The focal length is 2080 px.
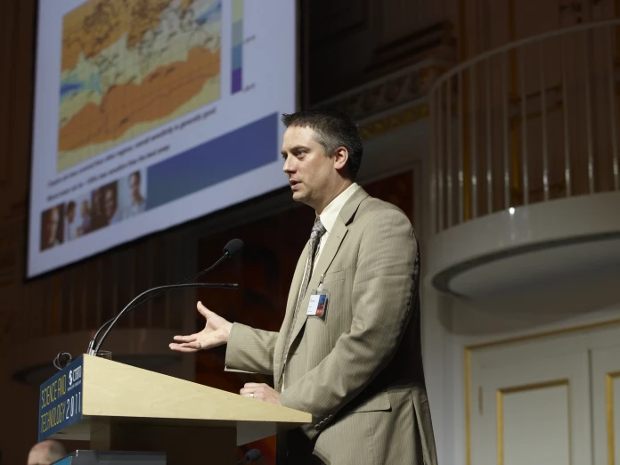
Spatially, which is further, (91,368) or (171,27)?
(171,27)

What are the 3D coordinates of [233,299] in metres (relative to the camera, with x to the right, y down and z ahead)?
(-0.50, 0.44, 13.68)

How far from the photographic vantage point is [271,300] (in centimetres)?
1359

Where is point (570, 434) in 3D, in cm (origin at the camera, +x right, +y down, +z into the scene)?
(128, 99, 1025)

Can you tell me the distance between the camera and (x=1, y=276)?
53.9ft

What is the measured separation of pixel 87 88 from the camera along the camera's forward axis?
12.7m

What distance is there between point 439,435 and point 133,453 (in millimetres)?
7686

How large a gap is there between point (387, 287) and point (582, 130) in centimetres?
629

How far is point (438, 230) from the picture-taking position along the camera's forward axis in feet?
35.7

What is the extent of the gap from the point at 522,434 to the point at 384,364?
252 inches

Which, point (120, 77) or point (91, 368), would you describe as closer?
point (91, 368)

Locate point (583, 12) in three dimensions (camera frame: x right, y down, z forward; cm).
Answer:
(146, -117, 1108)

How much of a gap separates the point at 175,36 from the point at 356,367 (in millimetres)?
7442

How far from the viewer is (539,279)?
10.5 metres

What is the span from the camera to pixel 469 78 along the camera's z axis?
460 inches

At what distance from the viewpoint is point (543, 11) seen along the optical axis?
455 inches

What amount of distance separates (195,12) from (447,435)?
8.90ft

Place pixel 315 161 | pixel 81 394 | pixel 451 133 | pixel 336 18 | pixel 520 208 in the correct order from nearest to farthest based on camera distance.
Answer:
pixel 81 394, pixel 315 161, pixel 520 208, pixel 451 133, pixel 336 18

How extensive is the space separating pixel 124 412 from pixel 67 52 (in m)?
9.56

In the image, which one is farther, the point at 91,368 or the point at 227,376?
the point at 227,376

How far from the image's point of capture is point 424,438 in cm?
460

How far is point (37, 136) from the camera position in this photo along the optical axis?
13287 millimetres

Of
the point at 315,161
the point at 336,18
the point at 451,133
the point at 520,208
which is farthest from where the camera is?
the point at 336,18
